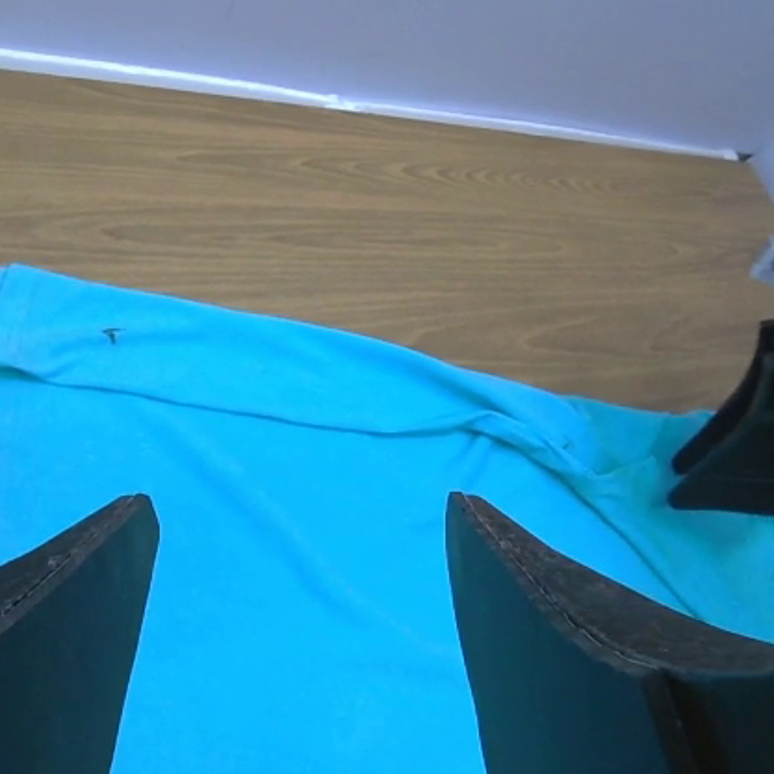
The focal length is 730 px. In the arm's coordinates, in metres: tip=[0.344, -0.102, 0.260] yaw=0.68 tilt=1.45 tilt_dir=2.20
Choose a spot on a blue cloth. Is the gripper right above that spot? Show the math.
Blue cloth: at (299, 722)
Spot straight below the gripper: (137, 713)
Error right in the picture ≈ 0.082 m
Error up in the picture ≈ 0.001 m
Picture right, in the arm's axes = (cos(yaw), sin(yaw)) = (cos(0.68), sin(0.68)) = (0.778, 0.629)
Picture up, in the arm's axes = (-sin(yaw), cos(yaw)) = (-0.629, 0.778)
Move = error right × picture right + error up × picture up = 0.082 × (0.778, 0.629) + 0.001 × (-0.629, 0.778) = (0.063, 0.052) m
Goal = tip + move = (0.344, -0.102) + (0.063, 0.052) = (0.407, -0.050) m
Distance to move = √(0.063² + 0.052²) = 0.082 m
Lined up (within 0.02 m)? 0.082 ≥ 0.02, so no
